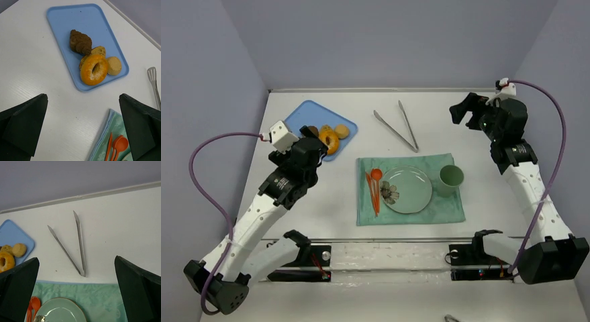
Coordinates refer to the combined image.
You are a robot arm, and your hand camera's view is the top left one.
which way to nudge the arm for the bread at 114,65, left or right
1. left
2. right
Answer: 2
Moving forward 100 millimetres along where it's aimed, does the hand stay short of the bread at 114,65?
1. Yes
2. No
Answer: 1
